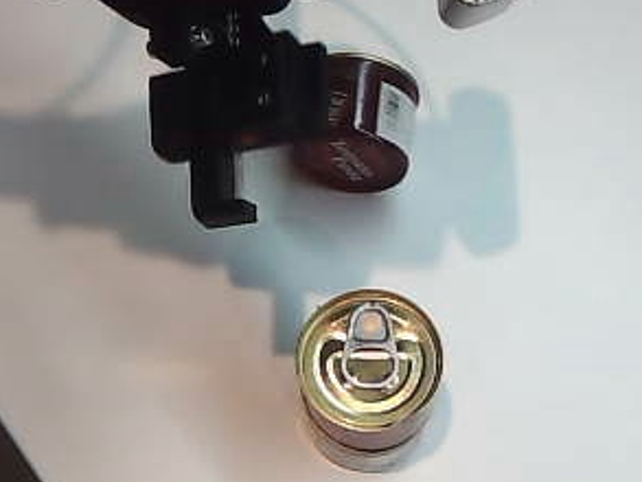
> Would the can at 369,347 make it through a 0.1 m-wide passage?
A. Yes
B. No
A.
